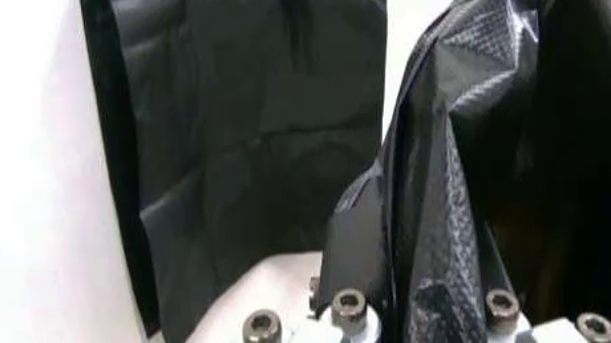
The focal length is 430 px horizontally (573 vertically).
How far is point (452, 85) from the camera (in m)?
0.112
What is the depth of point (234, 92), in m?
0.424
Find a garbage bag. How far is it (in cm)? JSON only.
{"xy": [235, 16], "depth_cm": 40.8}
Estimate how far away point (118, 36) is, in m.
0.305
